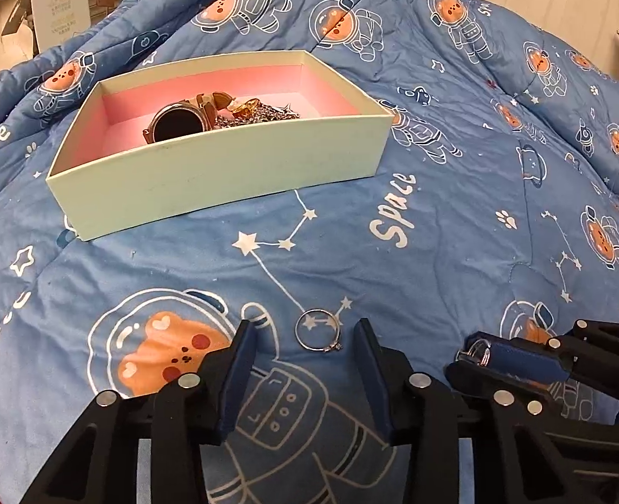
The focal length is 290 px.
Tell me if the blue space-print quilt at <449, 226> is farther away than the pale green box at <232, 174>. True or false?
true
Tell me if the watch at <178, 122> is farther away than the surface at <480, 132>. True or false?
false
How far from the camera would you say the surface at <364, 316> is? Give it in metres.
about 0.130 metres
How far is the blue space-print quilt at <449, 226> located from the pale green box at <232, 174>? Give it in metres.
about 0.139 metres
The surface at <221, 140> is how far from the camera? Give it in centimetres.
about 12.8 centimetres
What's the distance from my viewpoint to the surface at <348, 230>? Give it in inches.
about 6.3 inches
